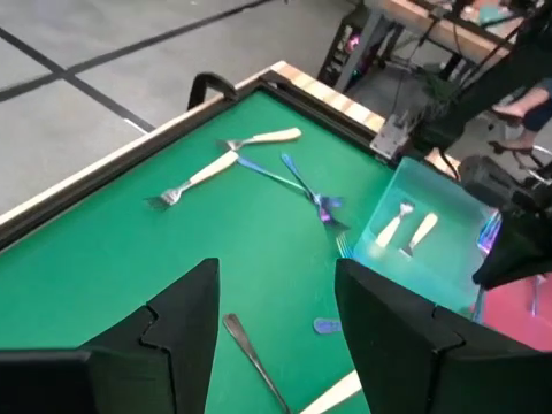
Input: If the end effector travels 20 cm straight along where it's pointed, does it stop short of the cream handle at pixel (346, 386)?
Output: Yep.
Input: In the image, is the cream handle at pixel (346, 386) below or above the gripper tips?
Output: Below.
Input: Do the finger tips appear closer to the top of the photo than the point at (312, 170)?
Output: Nope.
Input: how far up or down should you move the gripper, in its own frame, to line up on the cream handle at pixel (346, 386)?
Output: Down: 28.9 cm.
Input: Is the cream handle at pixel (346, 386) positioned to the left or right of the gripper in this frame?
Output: Right.
